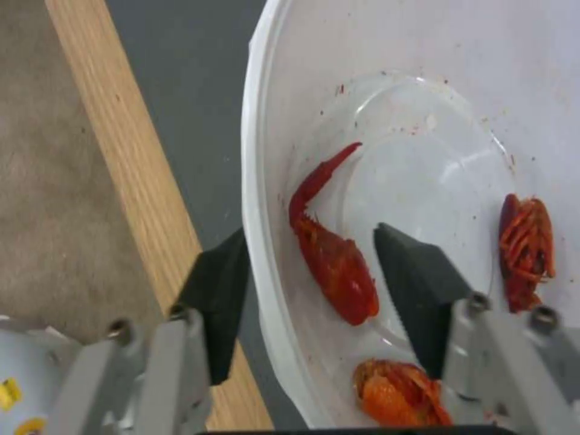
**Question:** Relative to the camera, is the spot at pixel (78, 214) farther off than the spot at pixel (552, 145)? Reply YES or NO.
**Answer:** YES

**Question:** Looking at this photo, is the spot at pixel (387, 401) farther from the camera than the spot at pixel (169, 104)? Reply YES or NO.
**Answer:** NO

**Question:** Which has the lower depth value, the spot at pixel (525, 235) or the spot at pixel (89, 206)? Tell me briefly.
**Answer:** The spot at pixel (525, 235).

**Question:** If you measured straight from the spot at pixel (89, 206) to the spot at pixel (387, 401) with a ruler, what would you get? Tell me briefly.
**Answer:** About 1011 mm.

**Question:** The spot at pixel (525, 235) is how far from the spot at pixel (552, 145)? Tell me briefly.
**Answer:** Estimated: 54 mm.

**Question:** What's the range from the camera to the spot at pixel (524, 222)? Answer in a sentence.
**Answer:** The depth is 190 mm.

